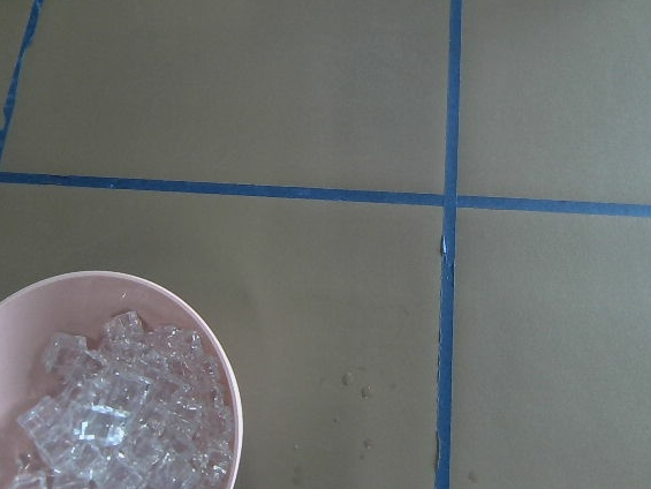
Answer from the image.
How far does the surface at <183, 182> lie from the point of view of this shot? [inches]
18.1 inches.

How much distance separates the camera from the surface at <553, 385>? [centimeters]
39.6 centimeters.

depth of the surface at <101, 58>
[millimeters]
497 millimeters.

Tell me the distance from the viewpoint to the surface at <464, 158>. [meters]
0.444 meters.

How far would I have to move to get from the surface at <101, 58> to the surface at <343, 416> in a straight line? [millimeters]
388 millimeters.

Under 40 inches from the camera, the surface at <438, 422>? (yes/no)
Yes.

